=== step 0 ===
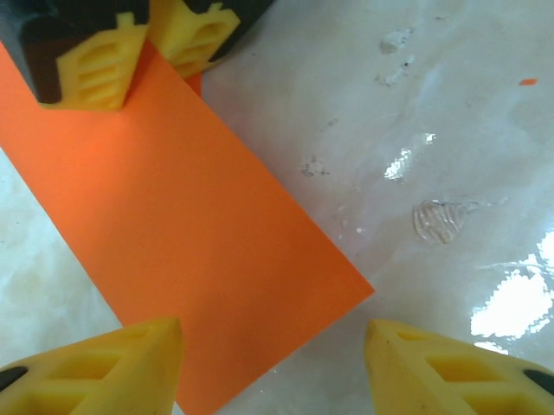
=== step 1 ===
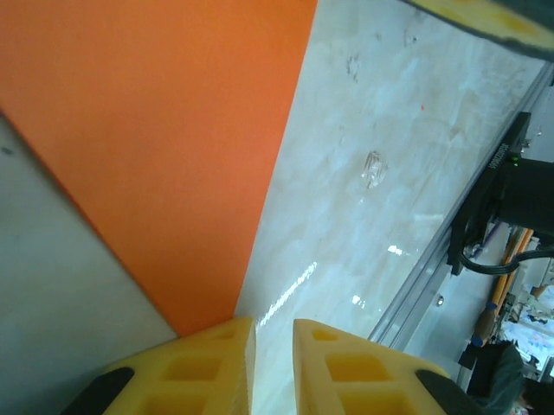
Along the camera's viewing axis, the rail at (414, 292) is 0.24 metres out.
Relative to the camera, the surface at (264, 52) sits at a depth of 0.07 metres.
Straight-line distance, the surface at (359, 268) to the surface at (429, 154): 0.07 metres.
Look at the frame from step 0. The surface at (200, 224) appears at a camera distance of 0.11 metres.
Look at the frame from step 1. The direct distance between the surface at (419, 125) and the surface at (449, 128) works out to 0.05 metres.
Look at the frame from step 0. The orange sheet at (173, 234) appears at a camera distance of 0.11 metres.
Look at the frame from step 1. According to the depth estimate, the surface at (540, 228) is 0.29 metres from the camera.
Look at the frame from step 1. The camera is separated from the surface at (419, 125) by 0.15 metres.
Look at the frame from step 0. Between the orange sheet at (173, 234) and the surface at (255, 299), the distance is 0.03 metres.
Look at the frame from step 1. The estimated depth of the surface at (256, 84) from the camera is 0.07 metres.
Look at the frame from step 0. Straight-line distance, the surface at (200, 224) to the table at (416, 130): 0.07 metres.
